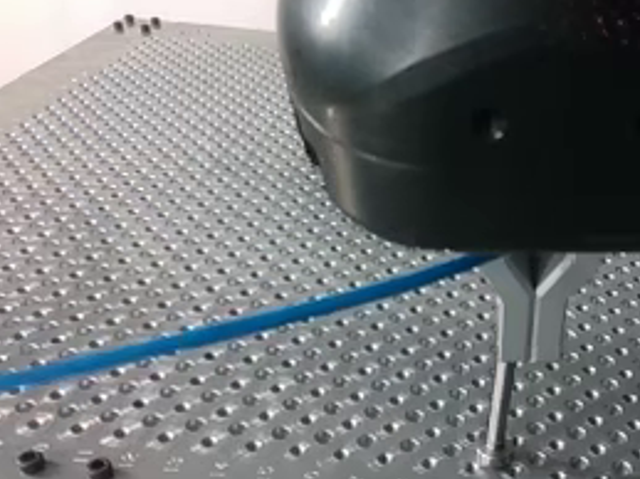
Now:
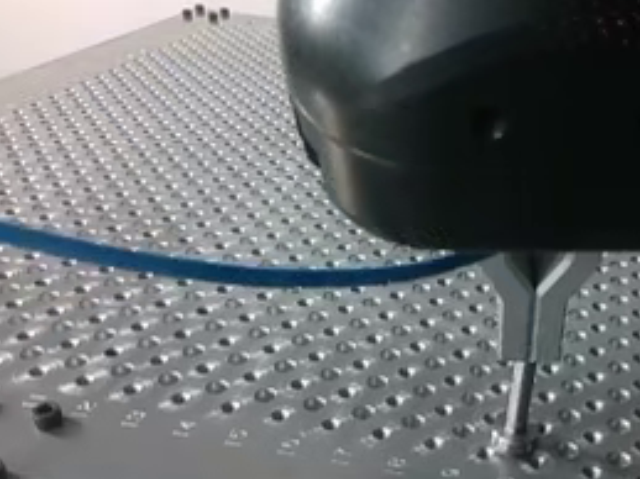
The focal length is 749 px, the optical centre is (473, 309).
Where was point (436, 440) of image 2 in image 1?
[430, 460]
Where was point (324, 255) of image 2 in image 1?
[306, 291]
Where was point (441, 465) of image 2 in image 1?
out of view
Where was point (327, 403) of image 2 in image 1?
[334, 435]
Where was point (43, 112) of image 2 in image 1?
[5, 153]
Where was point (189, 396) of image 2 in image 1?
[216, 439]
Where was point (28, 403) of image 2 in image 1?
[79, 459]
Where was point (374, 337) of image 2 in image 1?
[364, 369]
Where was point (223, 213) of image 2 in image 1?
[206, 254]
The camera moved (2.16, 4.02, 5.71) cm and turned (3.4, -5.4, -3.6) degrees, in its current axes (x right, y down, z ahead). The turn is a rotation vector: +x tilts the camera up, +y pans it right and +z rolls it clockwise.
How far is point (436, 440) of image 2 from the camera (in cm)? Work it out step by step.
Match in image 1: (430, 460)
Lens distortion: small
With the camera's turn undone = (430, 460) rotated by (-3.4, 5.4, 3.6) degrees = (490, 506)
Disparity in y = 506 - 440 = 66 px
Pixels from centre = 506 - 309 = 197 px
Depth = (focal length * move down - pixels from centre * move ahead) / disparity = (749 * 4.02 - 197 * 5.71) / 66 = (3010.98 - 1124.87) / 66 = 1886.11 / 66 = 28.6 cm
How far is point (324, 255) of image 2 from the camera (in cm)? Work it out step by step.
Match in image 1: (306, 291)
Lens distortion: small
With the camera's turn undone = (306, 291) rotated by (-3.4, 5.4, 3.6) degrees = (379, 327)
Disparity in y = 327 - 255 = 72 px
Pixels from centre = 327 - 309 = 18 px
Depth = (focal length * move down - pixels from centre * move ahead) / disparity = (749 * 4.02 - 18 * 5.71) / 72 = (3010.98 - 102.78) / 72 = 2908.2 / 72 = 40.4 cm
